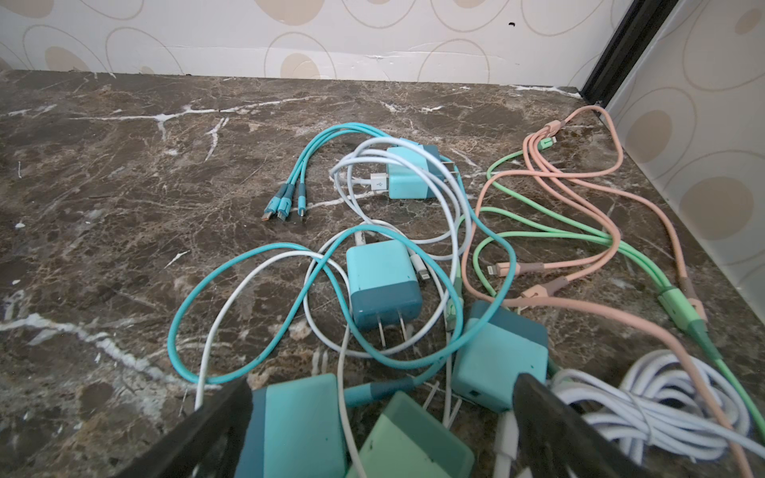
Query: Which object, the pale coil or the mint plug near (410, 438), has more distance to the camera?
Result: the pale coil
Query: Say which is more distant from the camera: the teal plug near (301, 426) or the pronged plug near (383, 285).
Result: the pronged plug
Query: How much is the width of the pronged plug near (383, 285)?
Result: 4.0cm
